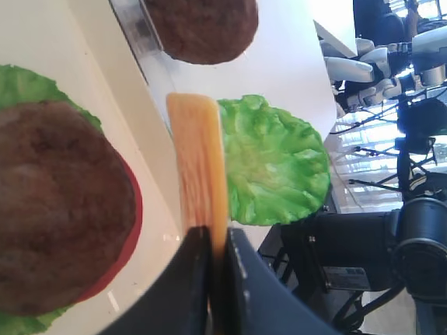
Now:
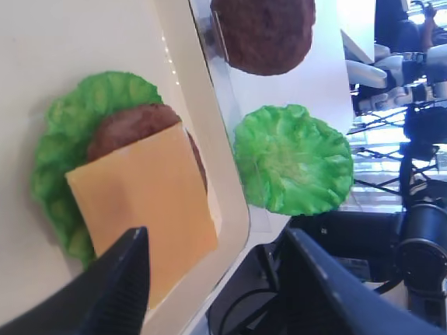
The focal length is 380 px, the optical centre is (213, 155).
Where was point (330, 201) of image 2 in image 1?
[306, 205]
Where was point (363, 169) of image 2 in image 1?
[361, 168]
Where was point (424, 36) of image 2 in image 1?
[408, 28]
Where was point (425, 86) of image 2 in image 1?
[413, 76]
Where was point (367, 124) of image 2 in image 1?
[361, 123]
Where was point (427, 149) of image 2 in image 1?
[423, 142]
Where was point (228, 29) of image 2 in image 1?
[161, 12]
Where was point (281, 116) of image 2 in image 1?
[237, 110]
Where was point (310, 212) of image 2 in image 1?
[286, 220]
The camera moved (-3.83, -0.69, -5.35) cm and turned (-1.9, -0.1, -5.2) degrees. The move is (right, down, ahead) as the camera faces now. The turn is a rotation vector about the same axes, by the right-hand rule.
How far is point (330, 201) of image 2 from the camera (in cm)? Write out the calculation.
In image 1: (306, 205)
Lens distortion: small
With the camera's turn undone = (306, 205) rotated by (1.9, 0.1, 5.2) degrees = (302, 200)
Parallax in x = 302 − 330 = -28 px
Pixels from centre = 302 − 213 = 89 px
Depth = (focal length × move right − pixels from centre × move ahead) / parallax = (380 × (-3.83) − 89 × (-5.35)) / (-28) = (-1455.4 − (-476.15)) / (-28) = -979.25 / (-28) = 35.0 cm
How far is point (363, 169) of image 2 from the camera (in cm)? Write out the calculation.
In image 1: (361, 168)
Lens distortion: small
With the camera's turn undone = (361, 168) rotated by (1.9, 0.1, 5.2) degrees = (360, 169)
Parallax in x = 360 − 363 = -3 px, too small to triangulate
Estimated depth ≈ 358.3 cm
